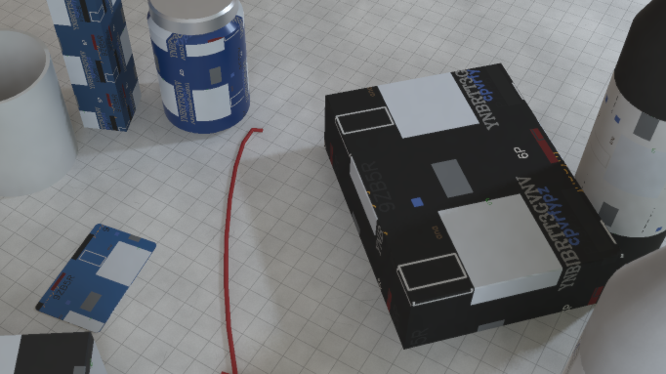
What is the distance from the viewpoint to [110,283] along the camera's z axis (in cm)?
59.3

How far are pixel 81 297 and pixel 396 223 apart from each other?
0.770ft

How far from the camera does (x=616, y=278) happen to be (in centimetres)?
37.2

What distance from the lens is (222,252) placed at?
616 millimetres

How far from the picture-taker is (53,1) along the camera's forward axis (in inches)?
23.66

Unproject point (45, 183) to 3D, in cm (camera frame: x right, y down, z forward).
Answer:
(-23.2, -0.3, 65.0)

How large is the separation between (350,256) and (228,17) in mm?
204

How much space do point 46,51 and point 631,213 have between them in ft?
1.455

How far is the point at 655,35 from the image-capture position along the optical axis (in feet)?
1.581

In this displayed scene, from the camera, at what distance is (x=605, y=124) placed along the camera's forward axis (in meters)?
0.543

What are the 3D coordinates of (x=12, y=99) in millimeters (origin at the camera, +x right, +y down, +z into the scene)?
(-231, -63, 581)

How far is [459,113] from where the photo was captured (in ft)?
2.086

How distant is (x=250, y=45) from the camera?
30.63 inches

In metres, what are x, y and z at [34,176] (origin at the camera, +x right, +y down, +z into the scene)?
(-0.236, -0.009, 0.638)

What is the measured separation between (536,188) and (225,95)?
0.259 metres

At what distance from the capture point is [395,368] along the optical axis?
21.82 inches
